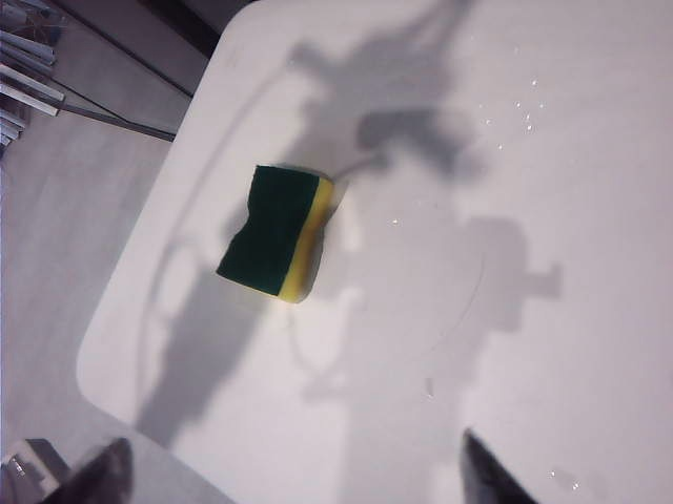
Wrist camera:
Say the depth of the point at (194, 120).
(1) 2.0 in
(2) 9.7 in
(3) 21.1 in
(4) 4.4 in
3
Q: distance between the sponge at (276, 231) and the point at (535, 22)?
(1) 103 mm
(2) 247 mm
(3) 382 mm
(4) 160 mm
2
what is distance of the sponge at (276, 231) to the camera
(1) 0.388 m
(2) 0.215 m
1
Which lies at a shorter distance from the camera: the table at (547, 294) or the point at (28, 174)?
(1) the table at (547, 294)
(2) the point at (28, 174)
1
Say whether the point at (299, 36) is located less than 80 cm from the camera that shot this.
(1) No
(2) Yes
2
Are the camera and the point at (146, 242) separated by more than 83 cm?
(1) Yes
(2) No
2
